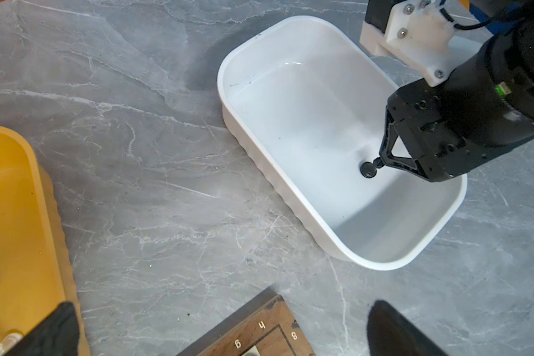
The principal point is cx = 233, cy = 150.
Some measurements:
### What is the vector from the point where the gripper's fingertips close together to the white bracket? Camera axes: x right, y down, z forward. Unit: inches.
(6.0, -5.0, 5.4)

